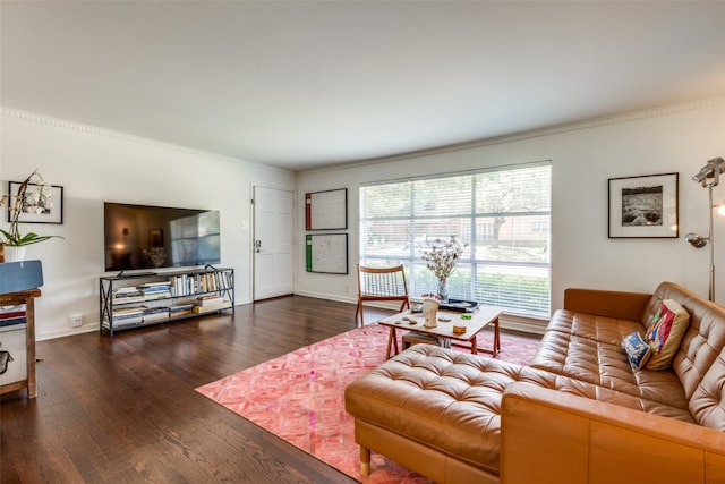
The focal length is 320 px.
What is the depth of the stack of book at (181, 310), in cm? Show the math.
Edge pixels: (169, 312), (193, 309)
Real size ≈ 31.9 cm
Size in the image = √((193 - 169)² + (312 - 309)²) = 24 px
Depth = focal length · real size / size in the image = 320 · 31.9 / 24 = 425.3 cm
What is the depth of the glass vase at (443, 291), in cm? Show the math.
Edge pixels: (442, 278), (442, 302)
Real size ≈ 24.2 cm
Size in the image = 302 - 278 = 24 px
Depth = focal length · real size / size in the image = 320 · 24.2 / 24 = 322.7 cm
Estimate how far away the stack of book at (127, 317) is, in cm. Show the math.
Edge pixels: (112, 317), (143, 313)
Real size ≈ 36.5 cm
Size in the image = √((143 - 112)² + (317 - 313)²) = 31 px
Depth = focal length · real size / size in the image = 320 · 36.5 / 31 = 376.8 cm
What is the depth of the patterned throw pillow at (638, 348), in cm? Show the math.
Edge pixels: (627, 335), (643, 367)
Real size ≈ 21.2 cm
Size in the image = √((643 - 627)² + (367 - 335)²) = 36 px
Depth = focal length · real size / size in the image = 320 · 21.2 / 36 = 188.4 cm
